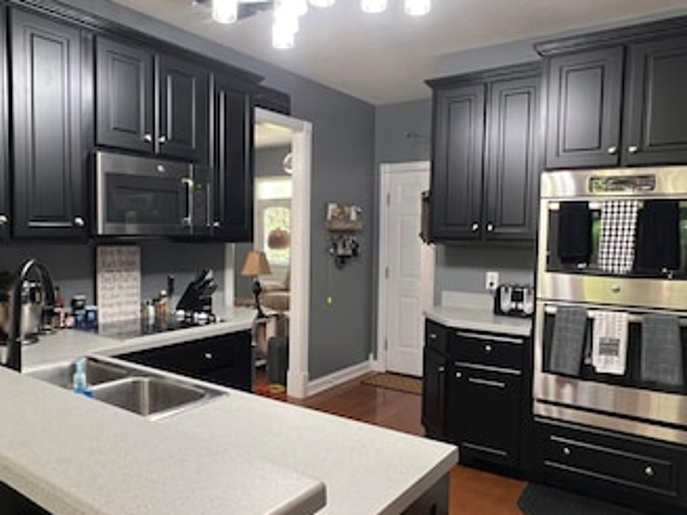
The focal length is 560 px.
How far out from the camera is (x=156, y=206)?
2979mm

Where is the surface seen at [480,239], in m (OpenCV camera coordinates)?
(0.92, -0.12, 3.90)

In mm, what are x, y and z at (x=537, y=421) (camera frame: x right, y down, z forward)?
(1071, 930, 3222)

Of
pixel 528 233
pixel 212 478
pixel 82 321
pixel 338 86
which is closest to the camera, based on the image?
pixel 212 478

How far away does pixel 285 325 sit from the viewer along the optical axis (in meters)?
5.88

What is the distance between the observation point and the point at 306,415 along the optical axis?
1.60 metres

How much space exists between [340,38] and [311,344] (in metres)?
2.54

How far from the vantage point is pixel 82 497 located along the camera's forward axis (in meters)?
0.74

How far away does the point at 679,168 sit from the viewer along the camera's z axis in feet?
9.38

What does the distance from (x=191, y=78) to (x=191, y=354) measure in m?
1.59

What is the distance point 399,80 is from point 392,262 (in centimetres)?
179

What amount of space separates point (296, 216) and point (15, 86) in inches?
105

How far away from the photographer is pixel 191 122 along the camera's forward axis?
3211 millimetres

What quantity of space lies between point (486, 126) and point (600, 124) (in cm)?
83

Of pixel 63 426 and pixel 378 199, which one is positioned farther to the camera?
pixel 378 199

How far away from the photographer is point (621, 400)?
2.97 meters

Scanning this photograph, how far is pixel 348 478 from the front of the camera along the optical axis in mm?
1194

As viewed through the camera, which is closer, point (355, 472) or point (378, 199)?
point (355, 472)

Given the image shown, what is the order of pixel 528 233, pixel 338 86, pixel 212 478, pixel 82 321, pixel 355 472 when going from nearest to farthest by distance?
pixel 212 478 < pixel 355 472 < pixel 82 321 < pixel 528 233 < pixel 338 86

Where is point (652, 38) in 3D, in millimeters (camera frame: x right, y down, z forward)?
(1570, -1123, 3019)

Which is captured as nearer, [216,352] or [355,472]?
[355,472]

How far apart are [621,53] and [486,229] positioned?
1.29 m

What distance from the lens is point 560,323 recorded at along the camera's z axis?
10.2 feet
